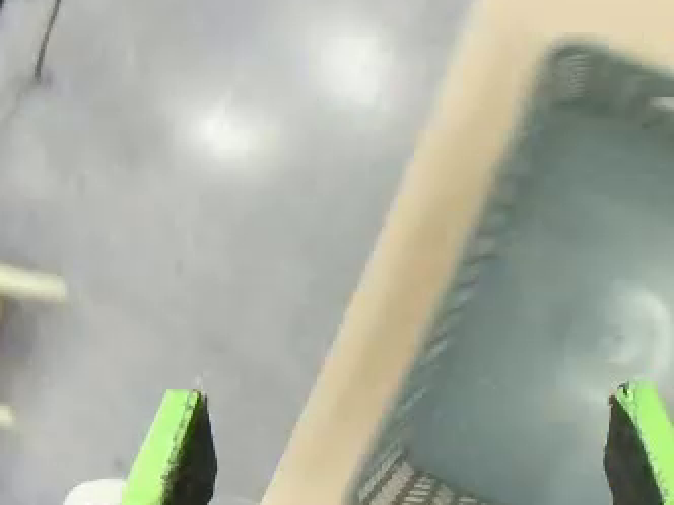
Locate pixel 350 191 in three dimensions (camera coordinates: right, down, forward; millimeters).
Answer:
(25, -115, 1397)

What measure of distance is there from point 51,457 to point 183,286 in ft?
1.816

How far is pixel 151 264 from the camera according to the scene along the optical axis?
59.69 inches

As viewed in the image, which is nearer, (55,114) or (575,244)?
(575,244)

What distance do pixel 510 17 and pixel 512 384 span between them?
9.97 inches

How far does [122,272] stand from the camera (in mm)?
1537

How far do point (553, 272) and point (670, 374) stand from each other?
0.108 metres

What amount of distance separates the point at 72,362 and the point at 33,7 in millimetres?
837

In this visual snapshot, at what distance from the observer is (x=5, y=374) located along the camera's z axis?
1.631 meters

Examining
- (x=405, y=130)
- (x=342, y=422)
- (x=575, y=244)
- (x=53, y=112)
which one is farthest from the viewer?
(x=53, y=112)

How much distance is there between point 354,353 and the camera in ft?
1.696

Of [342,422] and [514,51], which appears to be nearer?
[514,51]

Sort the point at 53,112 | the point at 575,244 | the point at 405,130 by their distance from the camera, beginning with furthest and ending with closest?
the point at 53,112 → the point at 405,130 → the point at 575,244

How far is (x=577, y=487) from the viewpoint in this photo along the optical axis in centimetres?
47.7

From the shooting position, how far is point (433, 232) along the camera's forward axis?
0.501 metres

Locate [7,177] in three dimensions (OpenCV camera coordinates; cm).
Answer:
(-78.3, -16.1, 162.2)

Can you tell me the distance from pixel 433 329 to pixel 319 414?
0.165 meters

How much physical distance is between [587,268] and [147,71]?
125.7 centimetres

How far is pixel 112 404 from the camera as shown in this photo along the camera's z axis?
1548 mm

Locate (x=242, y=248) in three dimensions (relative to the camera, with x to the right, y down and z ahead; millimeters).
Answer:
(-188, -6, 1459)

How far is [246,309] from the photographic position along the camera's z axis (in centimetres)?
145.8

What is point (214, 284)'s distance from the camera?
147.8 cm

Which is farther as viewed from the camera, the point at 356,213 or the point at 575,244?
the point at 356,213
